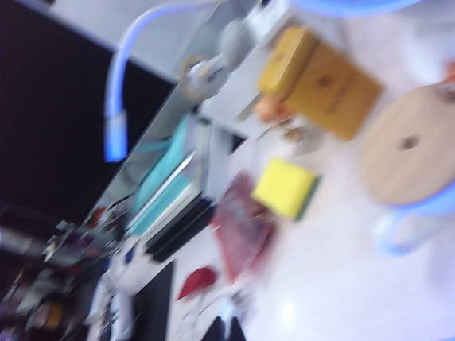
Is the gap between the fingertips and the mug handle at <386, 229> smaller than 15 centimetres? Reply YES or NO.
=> NO.
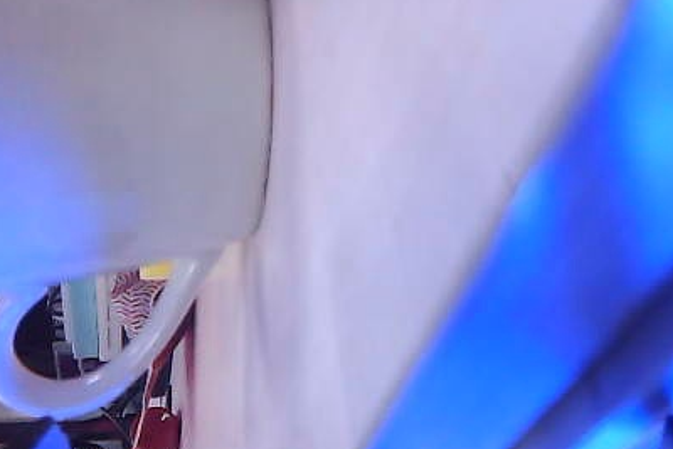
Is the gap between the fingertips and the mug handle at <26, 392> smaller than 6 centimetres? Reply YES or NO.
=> NO.
